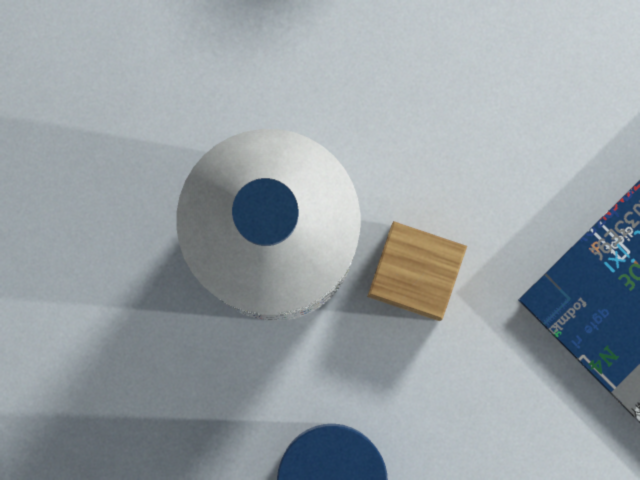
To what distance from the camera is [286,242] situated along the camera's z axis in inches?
49.70

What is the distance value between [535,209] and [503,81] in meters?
0.074

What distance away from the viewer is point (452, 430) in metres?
1.544

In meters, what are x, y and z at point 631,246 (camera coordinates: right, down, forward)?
(0.173, 0.004, 1.535)

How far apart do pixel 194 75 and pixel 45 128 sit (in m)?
0.089

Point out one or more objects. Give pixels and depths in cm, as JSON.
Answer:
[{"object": "block", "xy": [417, 271], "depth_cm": 150.6}]

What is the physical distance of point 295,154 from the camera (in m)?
1.297

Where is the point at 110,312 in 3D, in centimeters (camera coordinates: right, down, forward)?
(-11.7, 4.1, 154.7)

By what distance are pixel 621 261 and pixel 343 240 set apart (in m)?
0.279

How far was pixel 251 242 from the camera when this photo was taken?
1248mm

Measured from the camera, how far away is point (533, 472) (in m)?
1.543

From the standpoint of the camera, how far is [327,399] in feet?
5.069

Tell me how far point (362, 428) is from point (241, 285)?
269mm

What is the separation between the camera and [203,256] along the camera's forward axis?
1.299 m

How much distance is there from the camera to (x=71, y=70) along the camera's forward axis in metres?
1.553
